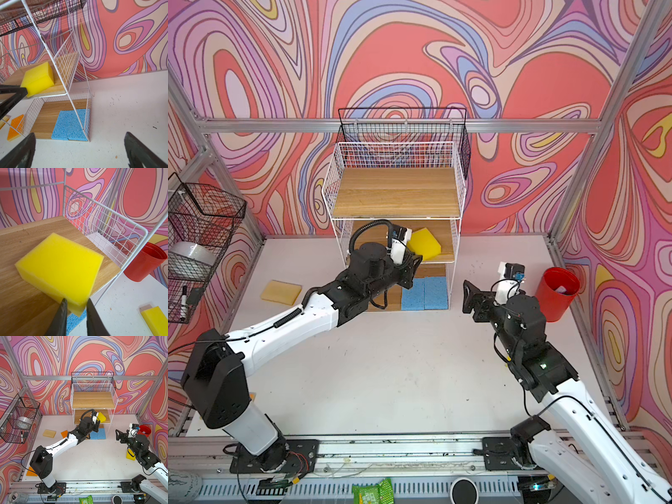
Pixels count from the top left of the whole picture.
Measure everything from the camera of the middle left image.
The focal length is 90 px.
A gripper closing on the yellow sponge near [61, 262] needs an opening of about nine centimetres.
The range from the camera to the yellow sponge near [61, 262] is eleven centimetres.
